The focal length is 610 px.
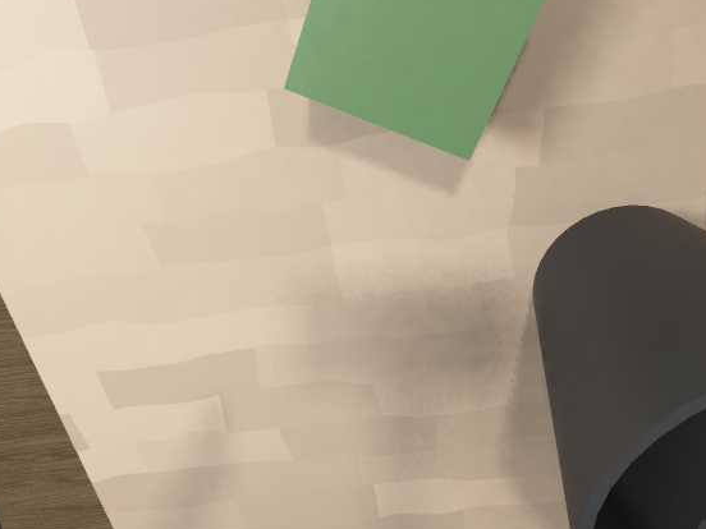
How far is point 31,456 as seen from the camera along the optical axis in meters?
1.537

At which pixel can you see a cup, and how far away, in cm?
(650, 364), 12.6 cm

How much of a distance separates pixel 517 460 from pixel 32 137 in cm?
22.8

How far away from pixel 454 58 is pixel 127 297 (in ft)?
0.518

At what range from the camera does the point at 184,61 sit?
0.198 metres

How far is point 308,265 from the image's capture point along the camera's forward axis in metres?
0.227

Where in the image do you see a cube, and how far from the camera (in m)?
(418,44), 0.144 m

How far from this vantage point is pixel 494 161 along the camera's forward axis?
0.206 metres

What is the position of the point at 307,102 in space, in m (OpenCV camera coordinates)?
(-0.015, -0.053, 0.201)

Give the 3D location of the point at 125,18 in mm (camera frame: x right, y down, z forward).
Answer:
(-71, -77, 194)

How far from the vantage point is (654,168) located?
20.3 centimetres

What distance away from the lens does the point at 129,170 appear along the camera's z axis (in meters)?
0.215

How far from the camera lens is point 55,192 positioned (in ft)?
0.724

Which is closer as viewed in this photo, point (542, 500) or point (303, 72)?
point (303, 72)

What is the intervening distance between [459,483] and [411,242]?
12.0 centimetres

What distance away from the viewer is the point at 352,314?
23.5cm
